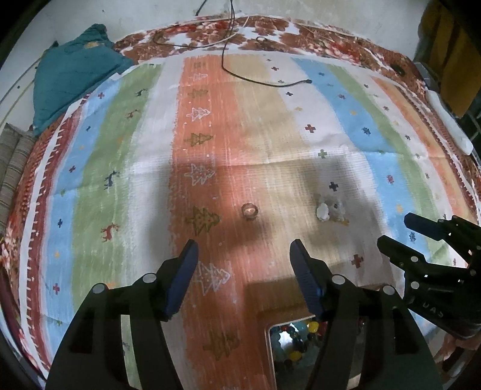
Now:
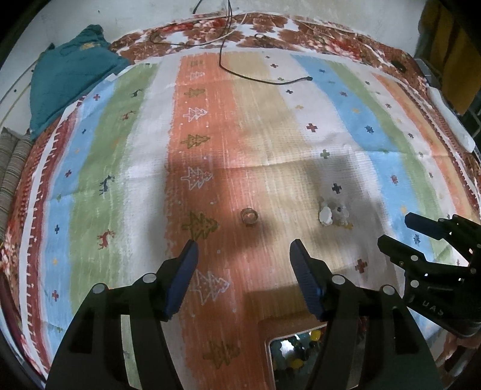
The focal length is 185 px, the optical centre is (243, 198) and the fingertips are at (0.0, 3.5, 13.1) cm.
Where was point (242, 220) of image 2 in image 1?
[242, 214]
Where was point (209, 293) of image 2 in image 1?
[210, 283]
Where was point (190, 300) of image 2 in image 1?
[192, 290]
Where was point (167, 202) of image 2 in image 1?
[171, 197]
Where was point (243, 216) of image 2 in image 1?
[244, 211]
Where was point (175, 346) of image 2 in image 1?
[176, 335]
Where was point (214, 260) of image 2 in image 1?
[216, 252]
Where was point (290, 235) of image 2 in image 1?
[288, 229]
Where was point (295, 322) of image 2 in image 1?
[293, 313]
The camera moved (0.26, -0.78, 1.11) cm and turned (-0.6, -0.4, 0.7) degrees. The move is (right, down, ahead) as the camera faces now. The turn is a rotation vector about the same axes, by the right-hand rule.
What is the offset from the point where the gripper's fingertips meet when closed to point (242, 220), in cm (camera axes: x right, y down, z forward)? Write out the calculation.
Match in image 1: (242, 214)
Lens distortion: small
With the camera's turn undone = (242, 214) rotated by (0.6, 0.4, -0.7) degrees = (243, 212)
Shift in y = 212 - 220 = -8 px, too small to triangulate
Depth by eye ~ 21.5 cm
Right of the camera = (x - centre x) * depth / focal length = (242 - 243) * 21.5 / 185 = -0.1 cm
Down from the camera = (y - centre y) * depth / focal length = (220 - 198) * 21.5 / 185 = 2.6 cm
From the fingertips = (right, down, depth) - fingertips = (-0.1, 2.6, 21.5) - (0.0, 3.5, 13.1) = (-0.1, -0.9, 8.4) cm
Would the fingertips close on that exact spot? no
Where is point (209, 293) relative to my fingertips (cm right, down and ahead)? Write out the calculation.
Match in image 1: (210, 283)
Lens distortion: too large to triangulate
Depth by eye ~ 17.4 cm
Right of the camera ~ -3.6 cm
Down from the camera ~ 10.0 cm
From the fingertips = (right, down, depth) - fingertips = (-3.6, 10.0, 17.4) - (0.0, 3.5, 13.1) = (-3.6, 6.5, 4.3) cm
Would the fingertips close on that exact spot? no
